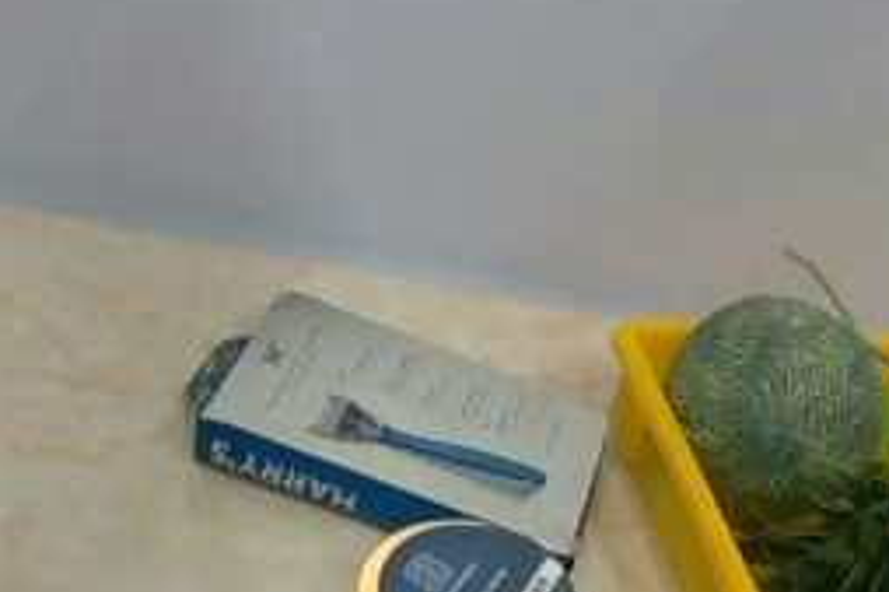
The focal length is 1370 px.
If the blue-grey packet @ x=400, y=429 were slid straight toward the melon, would it move left or right across the image? right
If the melon and the blue-grey packet @ x=400, y=429 got mixed up and traded places, where would the melon sit relative to the blue-grey packet @ x=400, y=429 afterward, left or right? left
